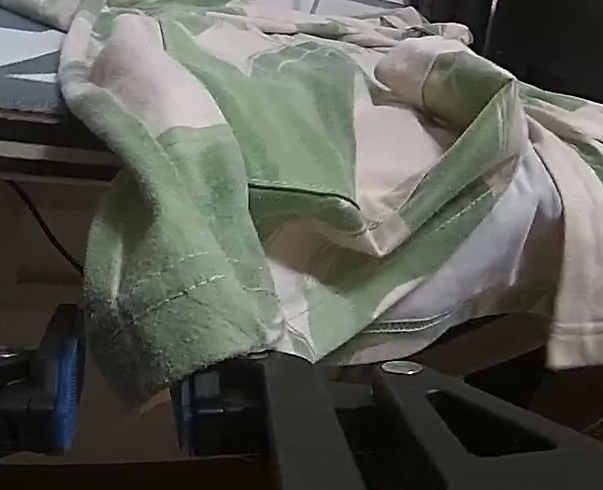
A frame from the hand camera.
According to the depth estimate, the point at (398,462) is 3.3 in from the camera.
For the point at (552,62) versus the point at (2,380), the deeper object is the point at (552,62).
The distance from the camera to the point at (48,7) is 15.3 in.
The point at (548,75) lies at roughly 34.8 in from the camera.
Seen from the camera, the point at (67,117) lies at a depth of 7.1 in.
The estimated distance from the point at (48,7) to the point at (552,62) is 27.9 in.
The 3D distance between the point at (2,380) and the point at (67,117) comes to 4.0 in.
